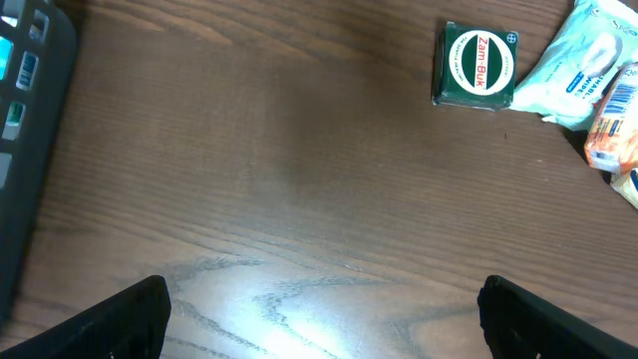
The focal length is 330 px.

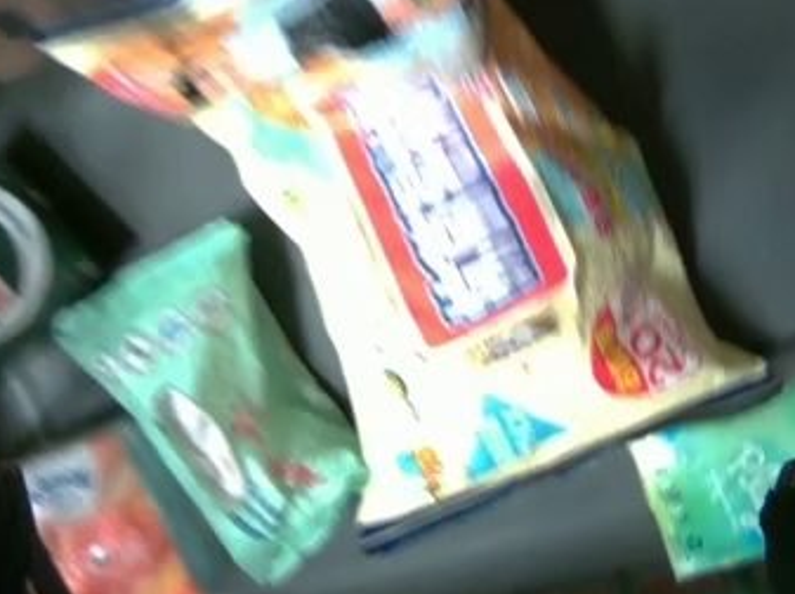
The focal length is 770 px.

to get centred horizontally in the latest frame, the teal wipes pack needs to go right.
